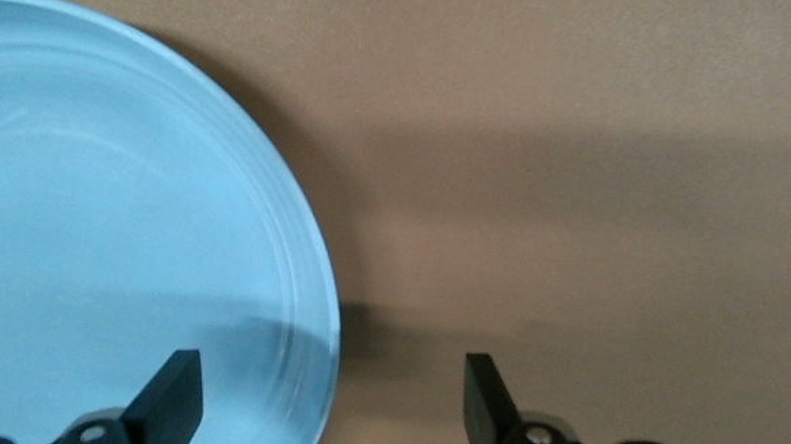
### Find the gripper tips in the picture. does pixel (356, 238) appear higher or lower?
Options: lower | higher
higher

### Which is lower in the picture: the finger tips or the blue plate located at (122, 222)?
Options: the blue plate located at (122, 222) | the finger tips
the finger tips

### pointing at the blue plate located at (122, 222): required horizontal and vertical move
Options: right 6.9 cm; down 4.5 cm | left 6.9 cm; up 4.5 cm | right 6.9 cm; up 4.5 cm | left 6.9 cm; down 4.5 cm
left 6.9 cm; up 4.5 cm

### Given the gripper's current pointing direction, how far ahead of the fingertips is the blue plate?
1.0 cm.

